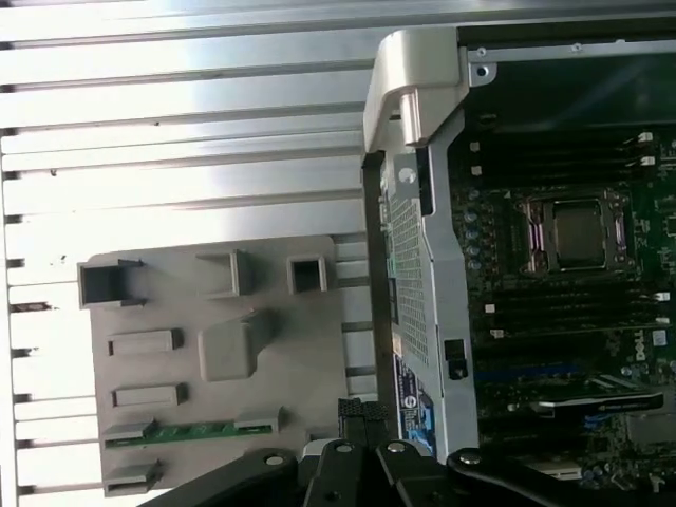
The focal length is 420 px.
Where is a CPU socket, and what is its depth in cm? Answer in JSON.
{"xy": [576, 229], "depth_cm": 35.6}
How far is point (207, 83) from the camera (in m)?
0.38
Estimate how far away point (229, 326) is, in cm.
23.0
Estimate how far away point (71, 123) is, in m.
0.38
